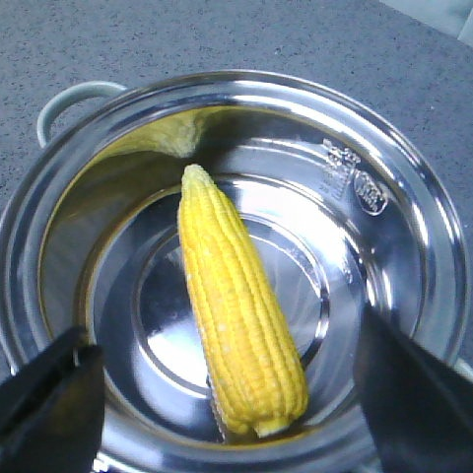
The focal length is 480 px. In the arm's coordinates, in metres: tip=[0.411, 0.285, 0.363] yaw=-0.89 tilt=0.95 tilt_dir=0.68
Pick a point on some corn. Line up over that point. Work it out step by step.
Corn: at (253, 364)
Spot straight below the gripper: (229, 444)
Offset right in the picture: about 0.014 m
Offset up in the picture: about 0.043 m
Picture right, in the arm's axes = (cos(yaw), sin(yaw)) = (cos(-0.89), sin(-0.89)) = (0.629, -0.777)
Picture up, in the arm's axes = (-sin(yaw), cos(yaw)) = (0.777, 0.629)
Move = offset right * picture right + offset up * picture up = 0.014 * (0.629, -0.777) + 0.043 * (0.777, 0.629) = (0.042, 0.016) m
Goal = tip + move = (0.411, 0.285) + (0.042, 0.016) = (0.453, 0.301) m
Length of the move = sqrt(0.042^2 + 0.016^2) = 0.045 m
Lined up already (within 0.02 m)? 0.045 >= 0.02, so no
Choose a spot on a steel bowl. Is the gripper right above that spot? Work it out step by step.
Steel bowl: at (350, 217)
Spot straight below the gripper: (229, 444)
Offset right in the picture: about 0.082 m
Offset up in the picture: about 0.141 m
Picture right, in the arm's axes = (cos(yaw), sin(yaw)) = (cos(-0.89), sin(-0.89)) = (0.629, -0.777)
Picture up, in the arm's axes = (-sin(yaw), cos(yaw)) = (0.777, 0.629)
Move = offset right * picture right + offset up * picture up = 0.082 * (0.629, -0.777) + 0.141 * (0.777, 0.629) = (0.161, 0.025) m
Goal = tip + move = (0.411, 0.285) + (0.161, 0.025) = (0.572, 0.310) m
Length of the move = sqrt(0.161^2 + 0.025^2) = 0.163 m
Lined up (within 0.02 m)? 0.163 >= 0.02, so no
